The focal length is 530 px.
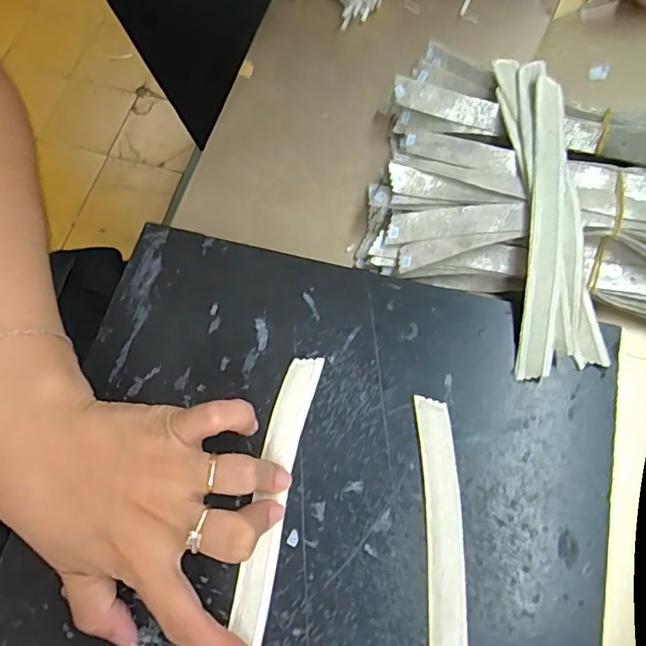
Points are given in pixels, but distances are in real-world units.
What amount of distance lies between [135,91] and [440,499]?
4.390 feet

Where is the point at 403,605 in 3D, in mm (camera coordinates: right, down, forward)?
(40, 141, 264)

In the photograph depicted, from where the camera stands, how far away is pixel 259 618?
0.869 ft

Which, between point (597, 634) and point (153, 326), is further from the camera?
point (153, 326)

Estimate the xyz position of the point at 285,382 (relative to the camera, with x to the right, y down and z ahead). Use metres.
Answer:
(-0.021, 0.034, 0.304)

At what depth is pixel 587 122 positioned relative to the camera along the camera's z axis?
1.193 ft

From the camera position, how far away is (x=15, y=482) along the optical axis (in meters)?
0.225

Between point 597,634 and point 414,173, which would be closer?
point 597,634

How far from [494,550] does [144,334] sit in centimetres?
23.0

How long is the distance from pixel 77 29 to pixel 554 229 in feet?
5.304

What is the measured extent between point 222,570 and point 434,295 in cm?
19.4

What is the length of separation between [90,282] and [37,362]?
0.600 ft

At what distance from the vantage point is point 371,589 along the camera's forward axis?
26.7cm

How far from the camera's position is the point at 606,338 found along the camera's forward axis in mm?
307

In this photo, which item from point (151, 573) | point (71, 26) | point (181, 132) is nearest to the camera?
point (151, 573)

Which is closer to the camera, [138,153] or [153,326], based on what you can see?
[153,326]

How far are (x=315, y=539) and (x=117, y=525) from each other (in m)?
0.100

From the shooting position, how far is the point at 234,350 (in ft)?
1.042

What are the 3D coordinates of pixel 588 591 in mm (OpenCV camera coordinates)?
(132, 133, 264)

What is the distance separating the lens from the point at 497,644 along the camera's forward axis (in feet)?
0.848

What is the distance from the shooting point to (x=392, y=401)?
30.4cm

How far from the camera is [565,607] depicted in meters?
0.262

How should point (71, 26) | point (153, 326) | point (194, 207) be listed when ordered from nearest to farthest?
point (153, 326) < point (194, 207) < point (71, 26)
